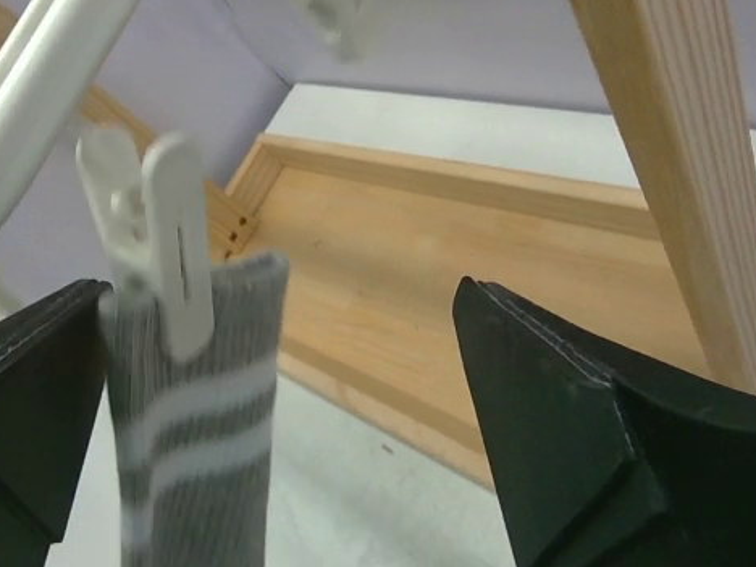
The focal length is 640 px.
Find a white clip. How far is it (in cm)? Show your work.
Pixel: (147, 205)
Edges: (107, 254), (206, 223)
Size in the image = sqrt((206 - 107)^2 + (254 - 223)^2) = 104 px
Actual size: about 2.2 cm
Depth = focal length * actual size / size in the image = 640 * 2.2 / 104 = 13.5 cm
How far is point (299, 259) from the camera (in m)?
0.689
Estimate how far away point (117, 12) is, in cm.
12.0
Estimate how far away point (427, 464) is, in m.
0.495
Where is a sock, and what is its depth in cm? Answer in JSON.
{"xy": [194, 420], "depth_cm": 14.9}
